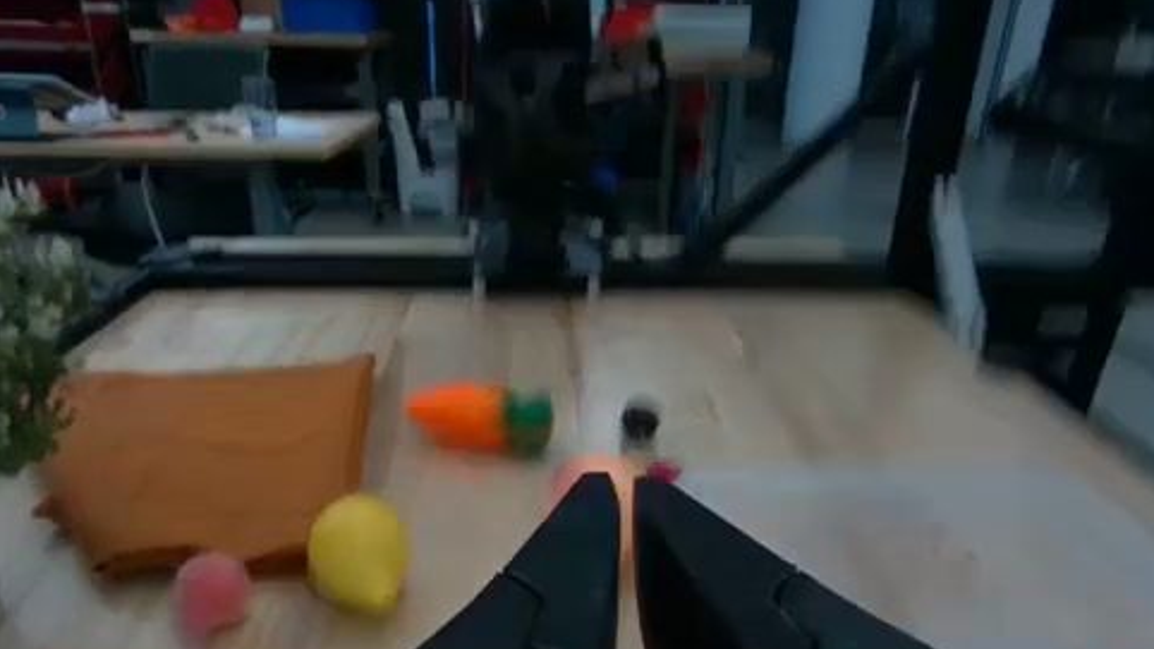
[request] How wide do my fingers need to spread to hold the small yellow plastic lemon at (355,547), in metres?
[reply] 0.044 metres.
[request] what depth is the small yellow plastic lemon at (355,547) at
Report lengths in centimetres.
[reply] 32.9 centimetres.
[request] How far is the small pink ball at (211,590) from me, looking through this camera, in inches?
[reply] 12.8 inches.
